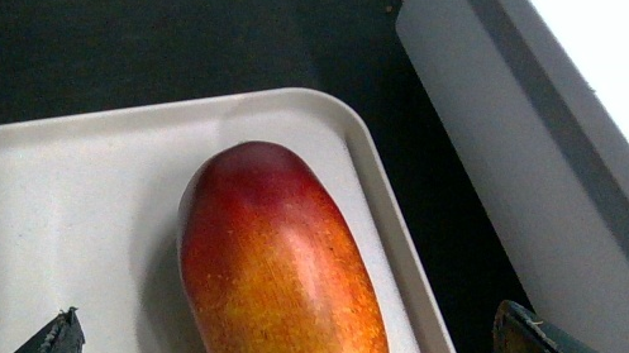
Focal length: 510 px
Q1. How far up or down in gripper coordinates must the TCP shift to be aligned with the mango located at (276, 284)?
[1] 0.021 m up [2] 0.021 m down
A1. 2

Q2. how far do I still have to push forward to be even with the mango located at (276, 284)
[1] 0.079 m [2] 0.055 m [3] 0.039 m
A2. 3

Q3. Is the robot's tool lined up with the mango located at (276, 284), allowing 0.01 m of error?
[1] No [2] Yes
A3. 1

